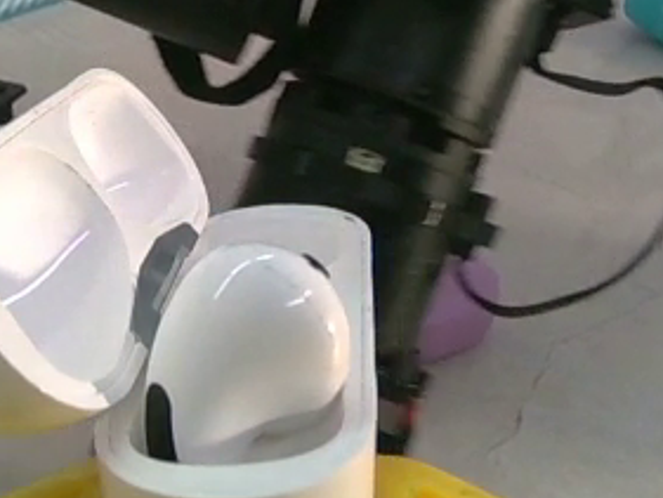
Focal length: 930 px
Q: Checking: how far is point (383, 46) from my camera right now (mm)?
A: Estimated at 215 mm.
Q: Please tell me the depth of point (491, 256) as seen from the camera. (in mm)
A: Around 433 mm.
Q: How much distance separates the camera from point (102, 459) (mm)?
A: 66 mm, roughly.
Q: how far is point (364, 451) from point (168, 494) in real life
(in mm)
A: Estimated: 14 mm.
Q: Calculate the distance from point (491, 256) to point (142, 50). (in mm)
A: About 297 mm, straight-line.
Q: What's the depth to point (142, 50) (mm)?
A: 606 mm.
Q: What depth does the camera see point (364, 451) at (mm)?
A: Close to 67 mm.
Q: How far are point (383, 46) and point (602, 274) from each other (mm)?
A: They're about 243 mm apart.
